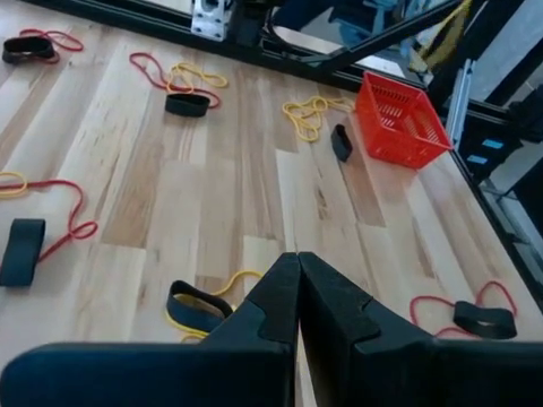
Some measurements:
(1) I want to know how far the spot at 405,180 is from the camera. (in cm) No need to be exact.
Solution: 52
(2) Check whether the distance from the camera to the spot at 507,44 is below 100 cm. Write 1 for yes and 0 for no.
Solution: 0
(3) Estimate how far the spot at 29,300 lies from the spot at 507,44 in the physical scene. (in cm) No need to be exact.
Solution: 298
